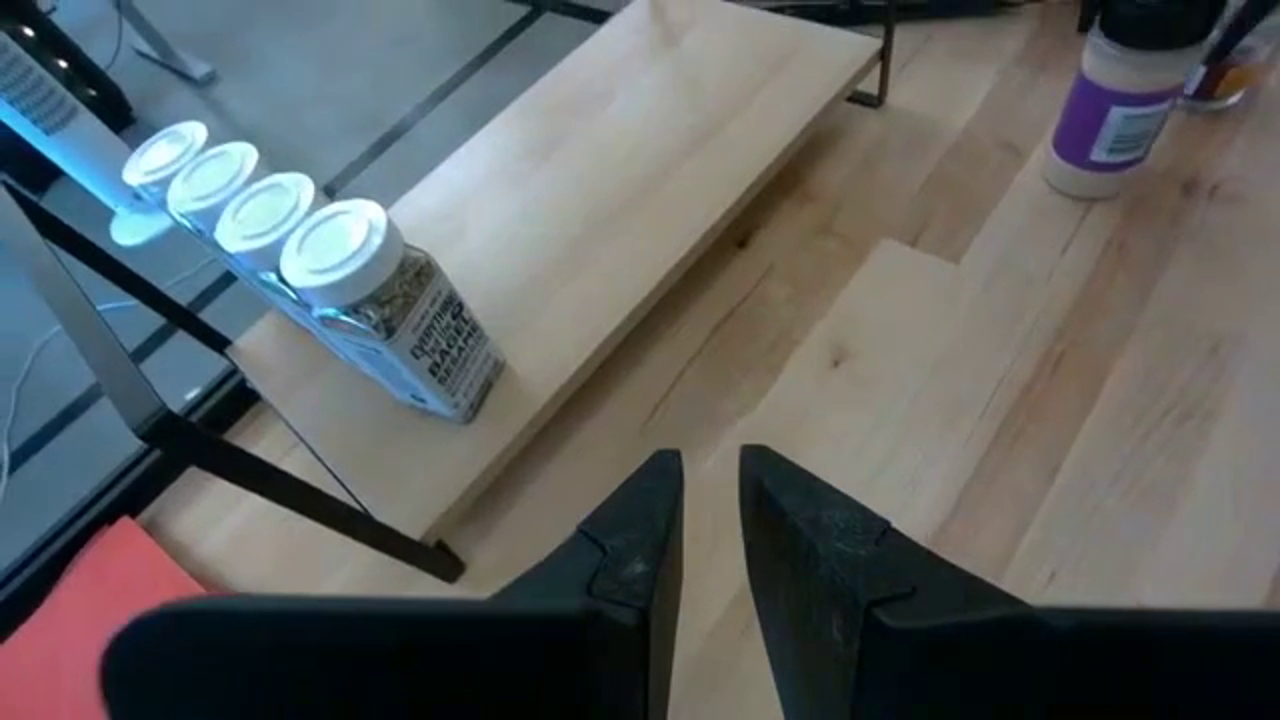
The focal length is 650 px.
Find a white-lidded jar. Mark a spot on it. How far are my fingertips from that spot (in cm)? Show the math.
Where the fingertips would meet: pixel (704, 478), depth ≈ 11.0 cm
White-lidded jar: pixel (375, 289), depth ≈ 23.9 cm
Ahead = object depth - fingertip depth = 23.9 - 11.0 = 12.9 cm
Right of the fingertips ≈ -11.0 cm
Down from the fingertips ≈ -4.7 cm
Total distance = √(ahead² + right² + down²) = √(12.9² + (-11.0)² + (-4.7)²) = 17.6 cm
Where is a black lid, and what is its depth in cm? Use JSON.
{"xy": [1167, 33], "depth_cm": 28.5}
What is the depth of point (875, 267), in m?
0.366
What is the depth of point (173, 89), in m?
2.498
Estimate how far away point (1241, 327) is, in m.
0.301
